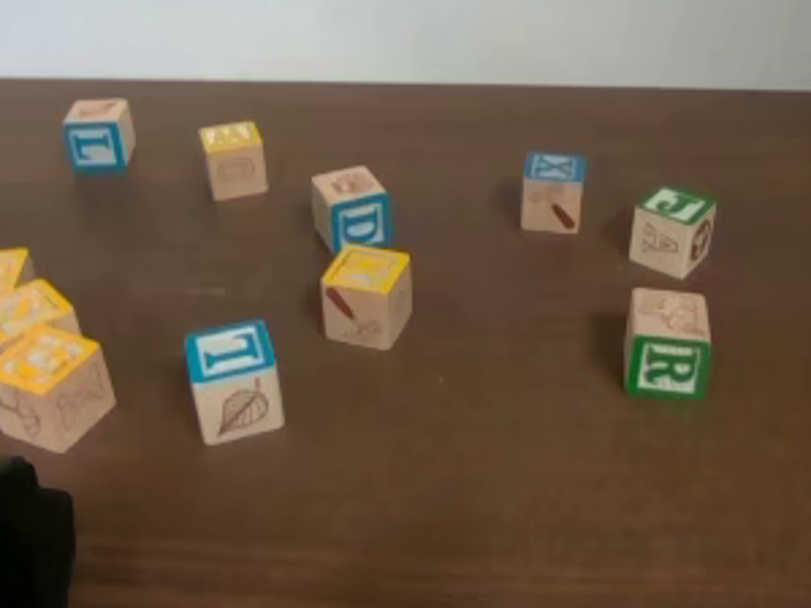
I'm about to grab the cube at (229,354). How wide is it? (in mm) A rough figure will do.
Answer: 28 millimeters.
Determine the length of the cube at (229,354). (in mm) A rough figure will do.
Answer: 41 millimeters.
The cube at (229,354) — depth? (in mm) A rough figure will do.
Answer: 324 millimeters.
